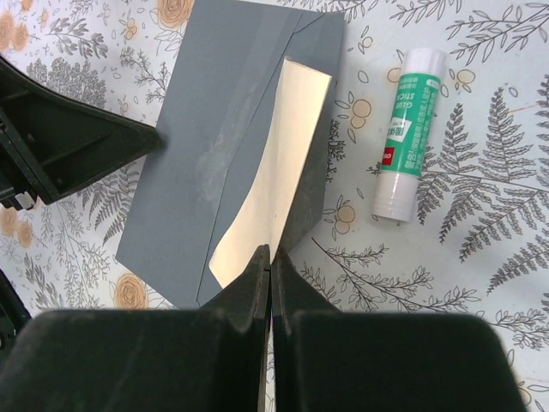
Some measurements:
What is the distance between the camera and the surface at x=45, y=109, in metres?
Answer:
0.202 m
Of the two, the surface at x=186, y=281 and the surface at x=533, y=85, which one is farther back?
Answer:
The surface at x=186, y=281
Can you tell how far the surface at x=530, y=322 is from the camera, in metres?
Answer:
0.150 m
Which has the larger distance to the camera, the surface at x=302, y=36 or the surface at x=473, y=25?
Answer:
The surface at x=302, y=36
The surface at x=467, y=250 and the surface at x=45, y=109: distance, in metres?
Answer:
0.249 m
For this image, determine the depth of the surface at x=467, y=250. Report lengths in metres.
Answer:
0.162 m
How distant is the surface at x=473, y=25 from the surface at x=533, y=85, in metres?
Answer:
0.041 m
